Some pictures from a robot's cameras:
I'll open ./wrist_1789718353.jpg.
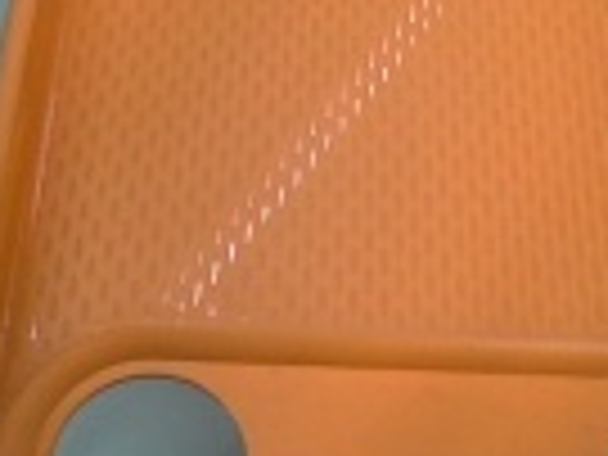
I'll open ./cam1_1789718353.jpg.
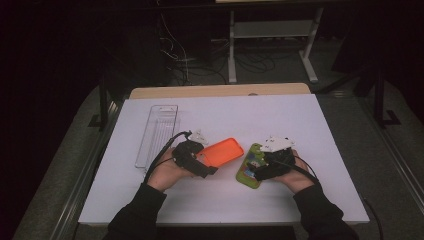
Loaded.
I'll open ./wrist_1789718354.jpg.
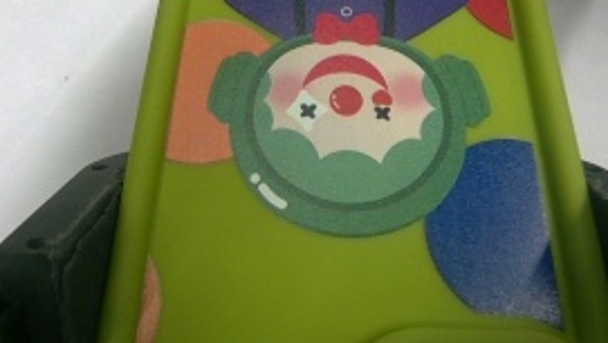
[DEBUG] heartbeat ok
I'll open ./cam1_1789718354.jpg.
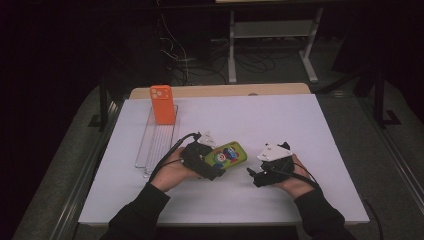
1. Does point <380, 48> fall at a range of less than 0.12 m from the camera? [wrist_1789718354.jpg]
yes
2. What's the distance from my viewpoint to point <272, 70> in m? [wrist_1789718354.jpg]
0.081 m
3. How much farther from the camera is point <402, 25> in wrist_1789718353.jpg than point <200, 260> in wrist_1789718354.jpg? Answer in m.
0.029 m
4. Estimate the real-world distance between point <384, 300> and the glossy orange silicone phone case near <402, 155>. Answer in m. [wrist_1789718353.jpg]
0.015 m
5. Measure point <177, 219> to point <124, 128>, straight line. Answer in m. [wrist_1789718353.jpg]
0.011 m
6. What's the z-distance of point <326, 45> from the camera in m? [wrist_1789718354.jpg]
0.083 m
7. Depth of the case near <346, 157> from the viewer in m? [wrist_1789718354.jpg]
0.076 m
